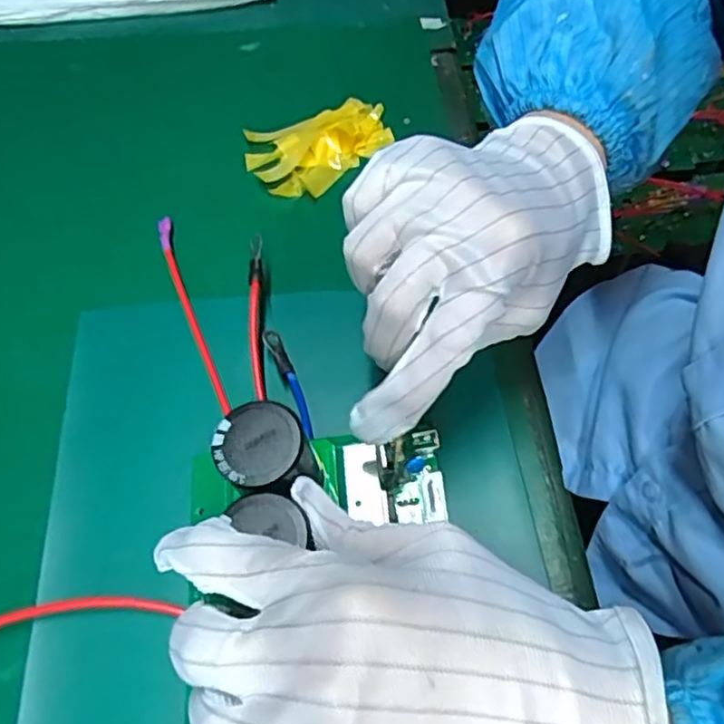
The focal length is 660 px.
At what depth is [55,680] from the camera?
281 millimetres

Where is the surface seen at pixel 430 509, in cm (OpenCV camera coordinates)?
(3.0, 6.2, 27.7)

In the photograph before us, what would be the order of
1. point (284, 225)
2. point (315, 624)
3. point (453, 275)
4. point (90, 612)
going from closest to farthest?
point (315, 624), point (453, 275), point (90, 612), point (284, 225)

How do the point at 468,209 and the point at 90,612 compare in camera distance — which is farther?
the point at 90,612

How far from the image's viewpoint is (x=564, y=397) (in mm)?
468

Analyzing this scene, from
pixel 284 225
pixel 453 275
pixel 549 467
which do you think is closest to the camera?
pixel 453 275

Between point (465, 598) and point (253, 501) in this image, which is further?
point (253, 501)

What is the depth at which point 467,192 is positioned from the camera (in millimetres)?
245

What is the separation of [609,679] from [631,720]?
1.2cm

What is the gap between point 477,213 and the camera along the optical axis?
24.1 cm

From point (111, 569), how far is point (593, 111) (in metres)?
0.298

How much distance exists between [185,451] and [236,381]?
4.5 centimetres

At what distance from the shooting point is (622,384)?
40.4 centimetres

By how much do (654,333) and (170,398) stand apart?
29.9 centimetres

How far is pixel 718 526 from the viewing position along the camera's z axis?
33.5cm

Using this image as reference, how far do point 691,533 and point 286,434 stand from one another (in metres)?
0.233

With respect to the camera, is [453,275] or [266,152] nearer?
[453,275]

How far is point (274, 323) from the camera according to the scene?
35.4 centimetres

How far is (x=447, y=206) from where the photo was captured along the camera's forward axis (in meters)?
0.246

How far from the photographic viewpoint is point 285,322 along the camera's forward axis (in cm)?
35.5

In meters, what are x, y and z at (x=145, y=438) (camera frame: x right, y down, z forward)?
(-0.104, 0.037, 0.337)

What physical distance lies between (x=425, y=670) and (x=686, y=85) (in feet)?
0.972

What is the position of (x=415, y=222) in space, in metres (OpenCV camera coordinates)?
(0.021, -0.053, 0.248)
